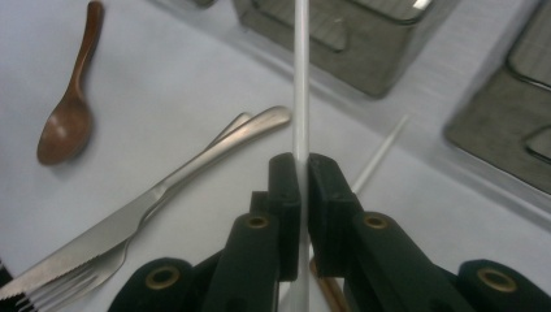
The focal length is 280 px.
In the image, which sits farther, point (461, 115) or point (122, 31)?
point (122, 31)

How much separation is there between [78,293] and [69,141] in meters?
0.114

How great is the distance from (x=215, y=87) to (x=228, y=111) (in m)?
0.026

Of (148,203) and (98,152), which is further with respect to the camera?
(98,152)

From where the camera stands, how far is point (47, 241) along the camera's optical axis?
0.210m

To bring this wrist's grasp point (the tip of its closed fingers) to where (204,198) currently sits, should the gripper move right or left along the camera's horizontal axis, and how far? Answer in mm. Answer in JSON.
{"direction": "left", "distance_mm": 60}

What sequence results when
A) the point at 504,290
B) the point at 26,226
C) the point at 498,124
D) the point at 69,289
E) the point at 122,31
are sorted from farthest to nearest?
the point at 122,31, the point at 26,226, the point at 69,289, the point at 498,124, the point at 504,290

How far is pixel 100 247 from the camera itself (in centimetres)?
18.6

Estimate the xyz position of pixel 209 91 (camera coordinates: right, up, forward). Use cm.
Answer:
(-5.4, 5.5, 23.6)

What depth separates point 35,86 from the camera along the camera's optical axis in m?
0.265

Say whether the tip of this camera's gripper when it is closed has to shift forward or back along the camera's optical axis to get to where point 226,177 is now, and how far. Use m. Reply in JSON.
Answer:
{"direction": "forward", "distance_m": 0.095}

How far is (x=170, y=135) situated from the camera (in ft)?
0.745

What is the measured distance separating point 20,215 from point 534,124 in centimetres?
34.5

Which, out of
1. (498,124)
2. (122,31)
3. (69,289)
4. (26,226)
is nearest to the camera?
(498,124)

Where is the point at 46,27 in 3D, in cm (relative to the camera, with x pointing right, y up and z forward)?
(-23.7, 13.4, 29.1)

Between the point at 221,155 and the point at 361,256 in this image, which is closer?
the point at 361,256

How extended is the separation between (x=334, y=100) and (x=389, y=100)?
4.0 cm

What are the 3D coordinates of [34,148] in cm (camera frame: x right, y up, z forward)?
(-20.7, 0.7, 24.1)

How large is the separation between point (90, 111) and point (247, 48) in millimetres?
144

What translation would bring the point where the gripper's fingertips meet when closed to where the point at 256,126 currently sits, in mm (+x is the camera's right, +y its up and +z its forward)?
(-22, 31, 99)

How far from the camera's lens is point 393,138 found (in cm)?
20.0

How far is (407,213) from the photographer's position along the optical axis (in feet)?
0.598

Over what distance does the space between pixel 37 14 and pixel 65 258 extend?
27.3 centimetres

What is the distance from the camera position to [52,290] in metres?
0.181

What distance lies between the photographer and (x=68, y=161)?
9.14 inches

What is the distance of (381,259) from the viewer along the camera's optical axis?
5.6 centimetres

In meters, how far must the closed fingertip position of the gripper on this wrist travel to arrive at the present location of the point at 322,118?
0.111
